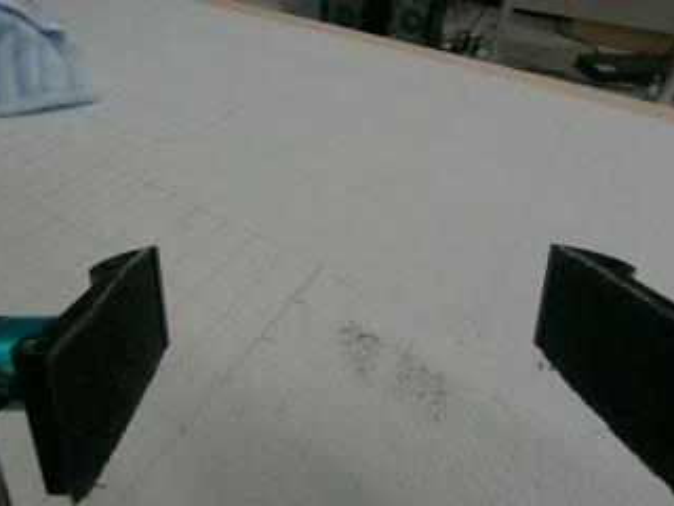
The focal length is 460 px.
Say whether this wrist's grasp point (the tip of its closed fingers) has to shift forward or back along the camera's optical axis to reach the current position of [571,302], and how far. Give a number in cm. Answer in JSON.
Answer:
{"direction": "back", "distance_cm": 2.3}

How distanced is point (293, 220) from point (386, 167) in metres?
0.074

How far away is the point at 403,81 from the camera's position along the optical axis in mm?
365

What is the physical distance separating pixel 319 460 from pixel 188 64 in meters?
0.337

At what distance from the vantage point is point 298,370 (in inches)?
6.98

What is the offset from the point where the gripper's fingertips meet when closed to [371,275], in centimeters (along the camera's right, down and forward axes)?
(1.6, 0.4, 10.3)

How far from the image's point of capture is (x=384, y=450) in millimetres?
158

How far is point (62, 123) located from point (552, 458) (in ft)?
1.093

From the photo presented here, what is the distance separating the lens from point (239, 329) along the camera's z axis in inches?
7.43

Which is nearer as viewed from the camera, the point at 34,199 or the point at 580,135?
the point at 34,199

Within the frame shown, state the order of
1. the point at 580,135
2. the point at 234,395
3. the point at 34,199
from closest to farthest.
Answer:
the point at 234,395, the point at 34,199, the point at 580,135

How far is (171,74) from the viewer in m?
0.358

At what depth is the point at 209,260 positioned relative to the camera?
0.707ft

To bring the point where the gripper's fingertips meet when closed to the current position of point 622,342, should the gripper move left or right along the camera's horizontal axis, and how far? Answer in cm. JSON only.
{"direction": "right", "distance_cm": 4.6}

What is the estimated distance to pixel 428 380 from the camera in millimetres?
178

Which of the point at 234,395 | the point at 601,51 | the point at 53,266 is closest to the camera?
the point at 234,395

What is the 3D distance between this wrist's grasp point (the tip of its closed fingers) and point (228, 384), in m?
0.084

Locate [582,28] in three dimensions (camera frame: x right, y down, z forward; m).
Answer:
(1.115, -1.025, 2.164)

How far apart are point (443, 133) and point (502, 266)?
0.401 feet

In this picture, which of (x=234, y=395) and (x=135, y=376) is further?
(x=234, y=395)

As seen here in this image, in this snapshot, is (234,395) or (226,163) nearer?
(234,395)

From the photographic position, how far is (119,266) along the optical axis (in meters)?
0.081

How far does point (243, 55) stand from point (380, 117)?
14.9 cm

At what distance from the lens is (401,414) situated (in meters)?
0.167

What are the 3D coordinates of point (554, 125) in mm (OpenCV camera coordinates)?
(150, -88, 326)

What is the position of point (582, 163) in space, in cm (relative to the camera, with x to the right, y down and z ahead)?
(15.1, -5.5, 29.3)

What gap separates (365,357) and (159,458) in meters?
0.083
